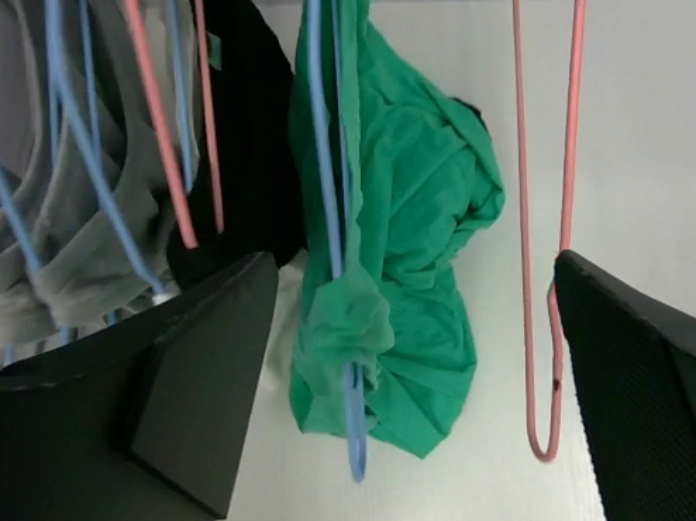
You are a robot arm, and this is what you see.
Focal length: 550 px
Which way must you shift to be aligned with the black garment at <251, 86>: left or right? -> From what I can see, left.
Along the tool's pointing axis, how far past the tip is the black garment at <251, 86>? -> 23.4 cm in the pointing direction.
